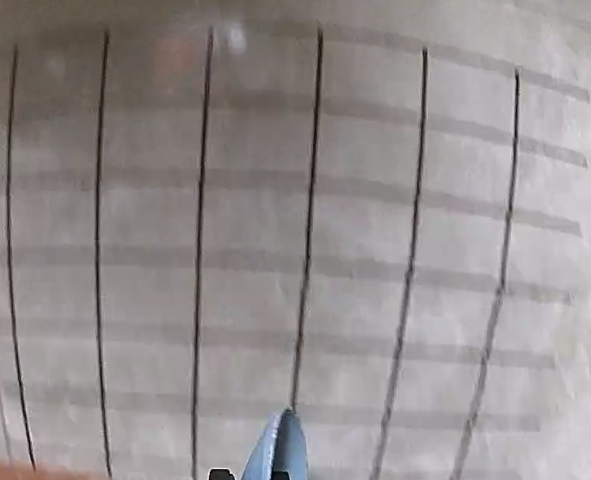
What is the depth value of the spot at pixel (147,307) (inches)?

7.1 in

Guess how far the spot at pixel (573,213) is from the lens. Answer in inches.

7.4 in

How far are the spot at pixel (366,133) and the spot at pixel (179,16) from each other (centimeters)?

8.5 cm

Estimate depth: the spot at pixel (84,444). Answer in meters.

0.184 m

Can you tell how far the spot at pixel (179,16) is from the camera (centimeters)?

17.0 cm

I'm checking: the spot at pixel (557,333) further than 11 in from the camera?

no

